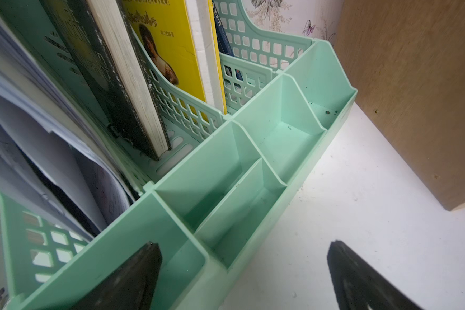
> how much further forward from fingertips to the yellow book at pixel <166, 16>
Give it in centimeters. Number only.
17.0
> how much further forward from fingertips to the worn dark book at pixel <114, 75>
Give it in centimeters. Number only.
12.7
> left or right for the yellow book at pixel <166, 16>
left
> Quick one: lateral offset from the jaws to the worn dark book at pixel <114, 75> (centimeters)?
12.9 to the left
